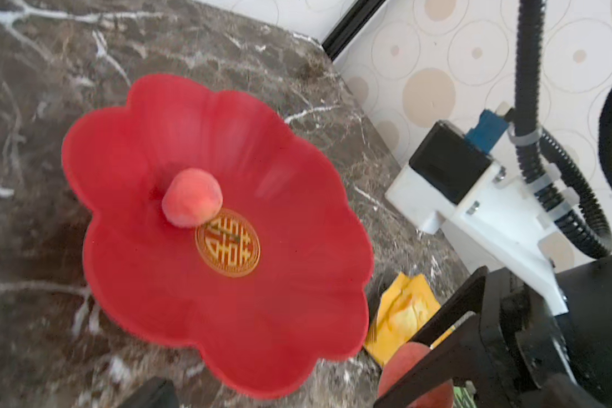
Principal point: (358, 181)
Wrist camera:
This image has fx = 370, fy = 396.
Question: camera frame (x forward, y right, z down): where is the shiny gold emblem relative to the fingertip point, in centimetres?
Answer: 22.2, -10.7, -0.1

